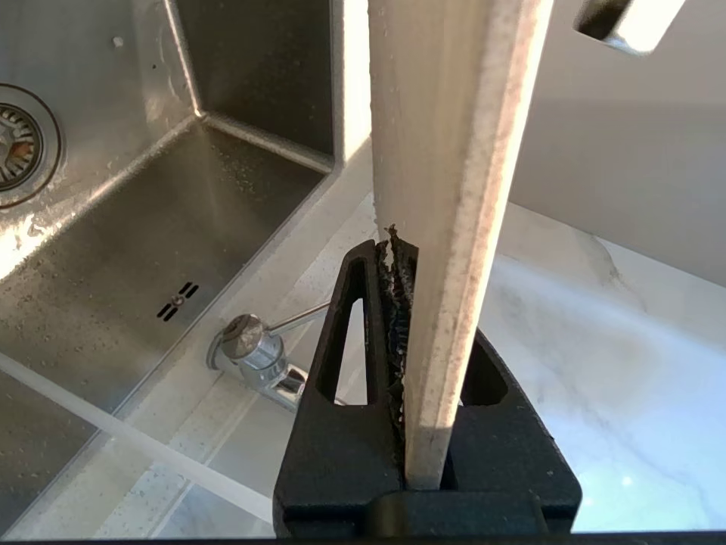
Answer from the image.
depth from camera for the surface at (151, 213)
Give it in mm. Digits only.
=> 542
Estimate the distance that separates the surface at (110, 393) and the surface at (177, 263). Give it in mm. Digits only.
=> 148
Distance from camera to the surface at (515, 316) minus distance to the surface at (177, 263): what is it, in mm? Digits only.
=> 109
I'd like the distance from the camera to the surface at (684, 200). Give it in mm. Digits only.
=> 602
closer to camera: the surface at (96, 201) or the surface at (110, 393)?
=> surface at (110, 393)
